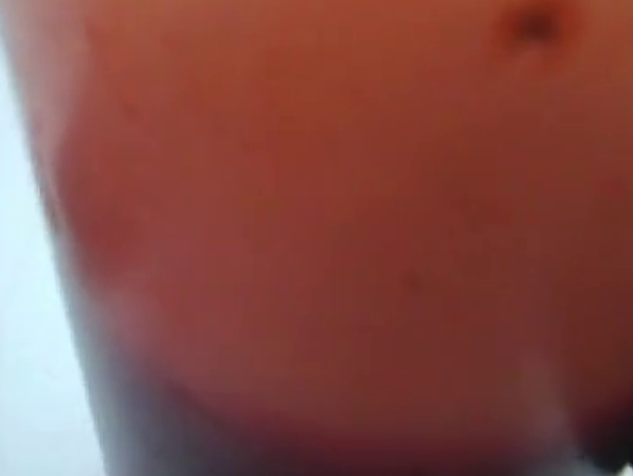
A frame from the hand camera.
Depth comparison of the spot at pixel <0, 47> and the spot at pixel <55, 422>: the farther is the spot at pixel <0, 47>.
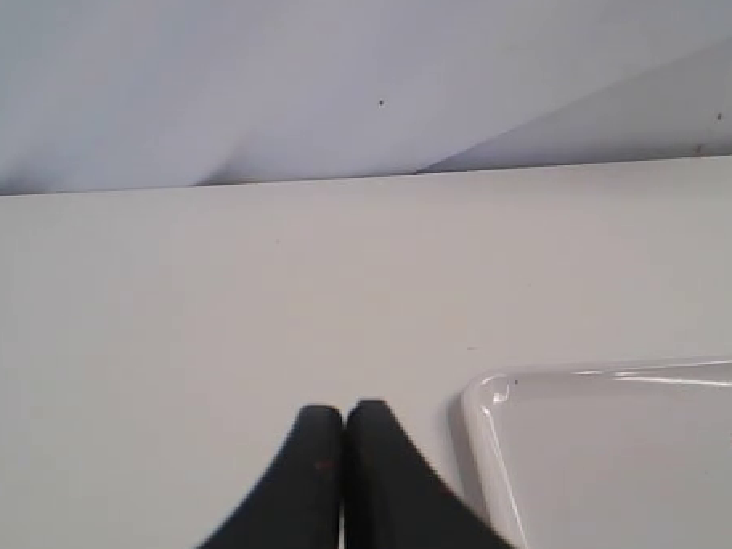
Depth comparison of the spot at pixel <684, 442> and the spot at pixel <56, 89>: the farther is the spot at pixel <56, 89>.
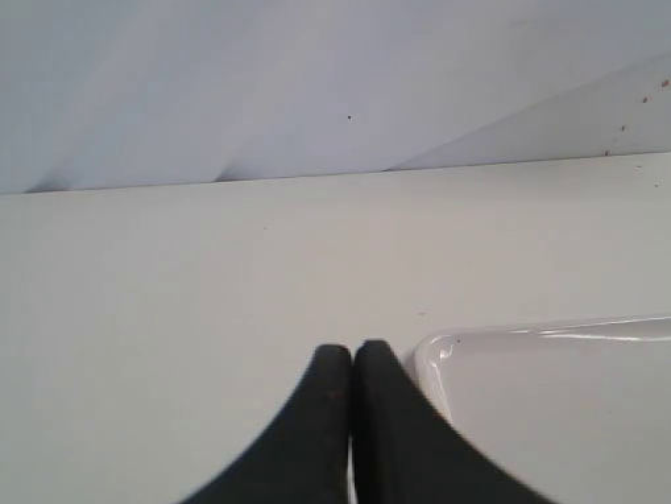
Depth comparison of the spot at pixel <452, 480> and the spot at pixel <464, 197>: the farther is the spot at pixel <464, 197>.
